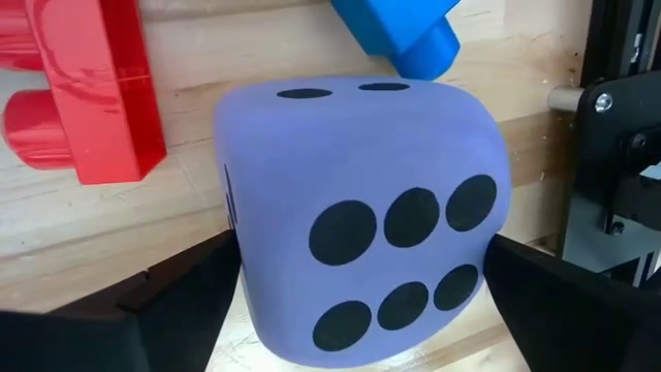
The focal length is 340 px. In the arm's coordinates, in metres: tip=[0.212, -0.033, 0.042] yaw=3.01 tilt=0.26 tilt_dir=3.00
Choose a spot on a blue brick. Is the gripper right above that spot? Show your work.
Blue brick: pixel (398, 37)
Spot straight below the gripper: (363, 244)
Error right in the picture ≈ 0.023 m
Error up in the picture ≈ 0.064 m
Picture right, in the arm's axes = (cos(yaw), sin(yaw)) = (cos(3.01), sin(3.01)) = (-0.991, 0.131)
Picture up, in the arm's axes = (-sin(yaw), cos(yaw)) = (-0.131, -0.991)
Move = error right · picture right + error up · picture up = 0.023 · (-0.991, 0.131) + 0.064 · (-0.131, -0.991) = (-0.031, -0.060) m
Target = tip + move = (0.212, -0.033) + (-0.031, -0.060) = (0.181, -0.093) m
Length of the move = √((-0.031)² + (-0.060)²) = 0.068 m
Lined up (within 0.02 m)? 0.068 ≥ 0.02, so no
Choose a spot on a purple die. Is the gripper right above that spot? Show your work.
Purple die: pixel (360, 248)
Spot straight below the gripper: (363, 244)
Error right in the picture ≈ -0.009 m
Error up in the picture ≈ 0.012 m
Picture right, in the arm's axes = (cos(yaw), sin(yaw)) = (cos(3.01), sin(3.01)) = (-0.991, 0.131)
Picture up, in the arm's axes = (-sin(yaw), cos(yaw)) = (-0.131, -0.991)
Move = error right · picture right + error up · picture up = -0.009 · (-0.991, 0.131) + 0.012 · (-0.131, -0.991) = (0.007, -0.013) m
Target = tip + move = (0.212, -0.033) + (0.007, -0.013) = (0.219, -0.046) m
Length of the move = √(0.007² + (-0.013)²) = 0.015 m
Lined up (within 0.02 m)? 0.015 < 0.02, so yes
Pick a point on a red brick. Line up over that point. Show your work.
Red brick: pixel (89, 93)
Spot straight below the gripper: (363, 244)
Error right in the picture ≈ -0.077 m
Error up in the picture ≈ 0.047 m
Picture right, in the arm's axes = (cos(yaw), sin(yaw)) = (cos(3.01), sin(3.01)) = (-0.991, 0.131)
Picture up, in the arm's axes = (-sin(yaw), cos(yaw)) = (-0.131, -0.991)
Move = error right · picture right + error up · picture up = -0.077 · (-0.991, 0.131) + 0.047 · (-0.131, -0.991) = (0.070, -0.057) m
Target = tip + move = (0.212, -0.033) + (0.070, -0.057) = (0.282, -0.090) m
Length of the move = √(0.070² + (-0.057)²) = 0.090 m
Lined up before the move (within 0.02 m)? 0.090 ≥ 0.02, so no
